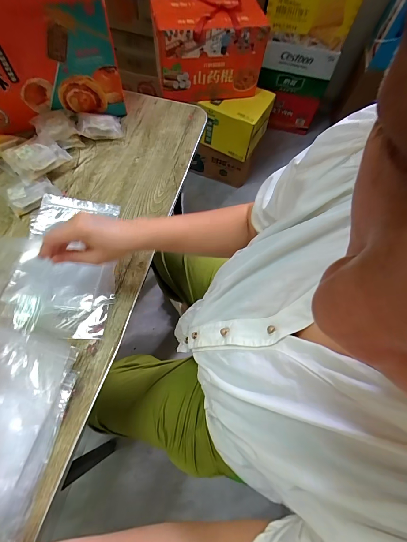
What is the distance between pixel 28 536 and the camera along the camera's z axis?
1.116 ft

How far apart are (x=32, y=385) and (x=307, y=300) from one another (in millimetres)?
404

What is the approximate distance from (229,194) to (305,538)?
1.47 meters

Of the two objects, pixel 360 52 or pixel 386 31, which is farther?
pixel 360 52

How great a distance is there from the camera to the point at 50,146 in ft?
1.90

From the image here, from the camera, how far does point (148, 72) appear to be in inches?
67.25

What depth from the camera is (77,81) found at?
595 mm

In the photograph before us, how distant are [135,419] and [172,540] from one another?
1.002 feet

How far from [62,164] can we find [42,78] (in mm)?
189

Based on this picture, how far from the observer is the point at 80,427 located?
395 millimetres

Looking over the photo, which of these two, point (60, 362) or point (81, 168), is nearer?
point (60, 362)

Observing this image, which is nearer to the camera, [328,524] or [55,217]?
[328,524]

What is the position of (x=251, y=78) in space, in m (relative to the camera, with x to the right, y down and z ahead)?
(0.193, -0.769, 1.087)

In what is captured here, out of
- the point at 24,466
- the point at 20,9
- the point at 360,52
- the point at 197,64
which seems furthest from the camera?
the point at 360,52

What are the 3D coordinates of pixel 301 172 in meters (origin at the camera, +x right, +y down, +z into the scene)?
(0.103, -0.104, 0.289)

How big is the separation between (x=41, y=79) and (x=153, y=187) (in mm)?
326

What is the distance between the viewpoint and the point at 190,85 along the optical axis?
1.09 metres

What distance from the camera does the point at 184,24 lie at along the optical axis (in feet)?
3.01

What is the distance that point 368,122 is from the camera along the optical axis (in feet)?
0.79

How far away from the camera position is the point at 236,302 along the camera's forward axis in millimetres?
323

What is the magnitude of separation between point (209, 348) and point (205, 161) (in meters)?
1.24

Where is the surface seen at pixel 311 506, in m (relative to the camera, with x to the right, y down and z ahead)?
(0.080, 0.173, 0.205)

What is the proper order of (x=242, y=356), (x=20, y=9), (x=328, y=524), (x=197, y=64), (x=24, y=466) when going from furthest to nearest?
(x=197, y=64) → (x=20, y=9) → (x=24, y=466) → (x=242, y=356) → (x=328, y=524)
